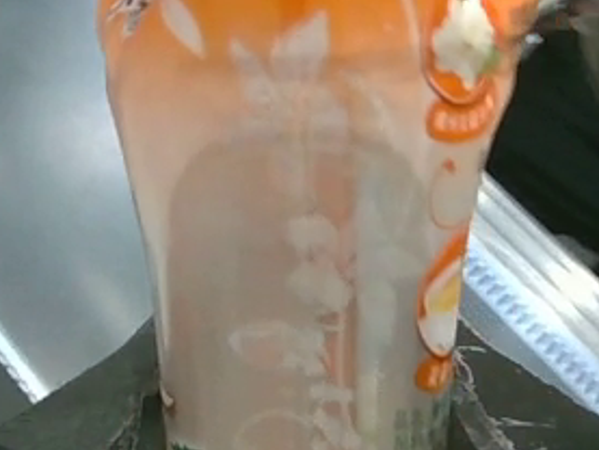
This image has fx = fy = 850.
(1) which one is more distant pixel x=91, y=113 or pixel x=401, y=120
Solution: pixel x=91, y=113
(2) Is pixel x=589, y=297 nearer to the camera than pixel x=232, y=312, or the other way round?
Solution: pixel x=232, y=312
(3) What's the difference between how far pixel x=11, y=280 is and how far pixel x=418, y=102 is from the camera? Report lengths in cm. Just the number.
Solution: 46.7
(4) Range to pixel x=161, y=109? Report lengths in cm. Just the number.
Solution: 8.7
